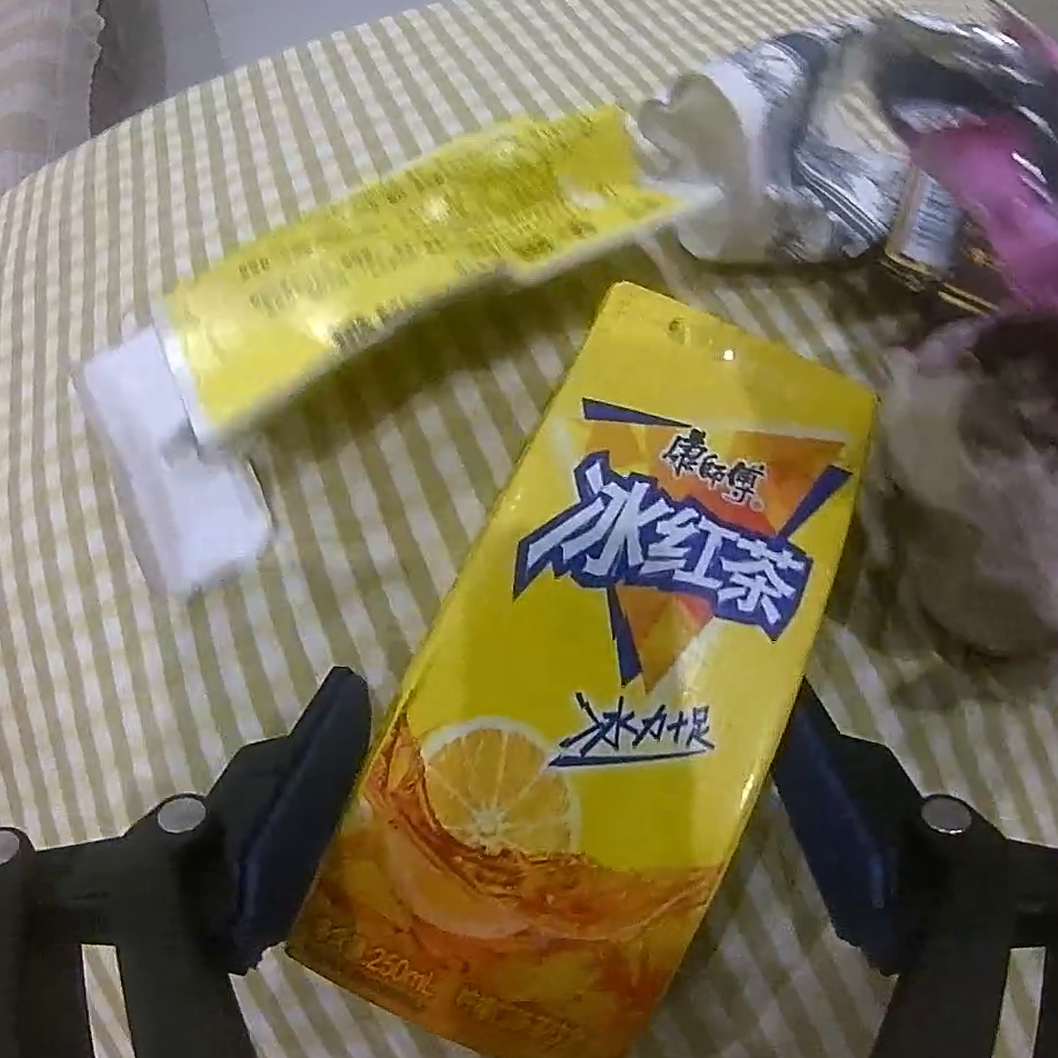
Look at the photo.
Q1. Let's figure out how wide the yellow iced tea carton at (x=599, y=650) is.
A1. 5.6 cm

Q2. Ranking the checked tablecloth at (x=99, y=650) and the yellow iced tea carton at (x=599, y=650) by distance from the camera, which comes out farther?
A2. the checked tablecloth

